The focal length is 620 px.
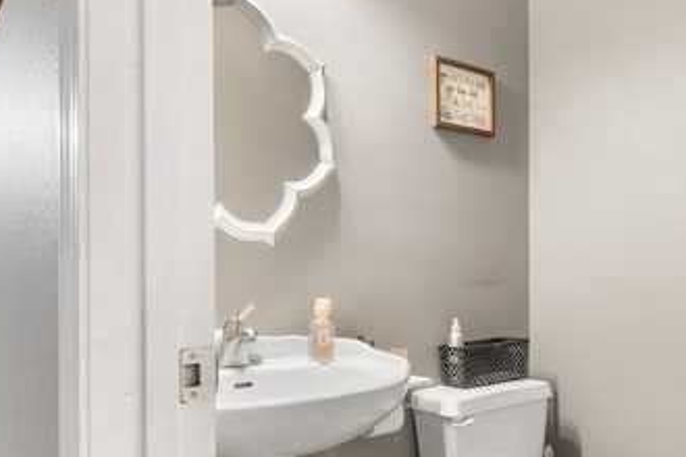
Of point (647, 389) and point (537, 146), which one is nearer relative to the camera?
point (647, 389)

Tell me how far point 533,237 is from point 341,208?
0.80 meters

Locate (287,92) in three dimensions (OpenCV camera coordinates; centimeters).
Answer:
(-14, -36, 176)

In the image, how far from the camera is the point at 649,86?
1.85 m

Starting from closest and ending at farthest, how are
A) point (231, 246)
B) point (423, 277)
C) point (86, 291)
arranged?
point (86, 291) < point (231, 246) < point (423, 277)

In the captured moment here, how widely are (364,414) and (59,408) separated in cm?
62

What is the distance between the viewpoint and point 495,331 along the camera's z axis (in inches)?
81.0

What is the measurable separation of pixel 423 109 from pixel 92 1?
1383 millimetres

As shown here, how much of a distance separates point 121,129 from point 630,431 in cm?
175

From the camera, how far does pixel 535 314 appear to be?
2.14m

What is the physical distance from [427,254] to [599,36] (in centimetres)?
93

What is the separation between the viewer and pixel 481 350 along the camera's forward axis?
6.21 feet

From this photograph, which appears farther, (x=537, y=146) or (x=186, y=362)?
(x=537, y=146)

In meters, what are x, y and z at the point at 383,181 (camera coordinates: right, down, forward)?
(0.13, -0.13, 1.87)

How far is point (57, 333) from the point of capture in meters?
0.73

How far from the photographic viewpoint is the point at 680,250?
1.72m

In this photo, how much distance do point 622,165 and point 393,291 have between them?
839mm

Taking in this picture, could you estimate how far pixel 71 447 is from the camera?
653 millimetres

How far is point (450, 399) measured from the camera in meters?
1.69

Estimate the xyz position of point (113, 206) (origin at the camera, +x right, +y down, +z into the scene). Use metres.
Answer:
(-0.22, -0.02, 0.67)

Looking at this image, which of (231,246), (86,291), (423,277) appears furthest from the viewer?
(423,277)

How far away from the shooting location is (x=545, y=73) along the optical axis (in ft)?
7.17

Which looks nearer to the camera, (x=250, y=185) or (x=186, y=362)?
(x=186, y=362)
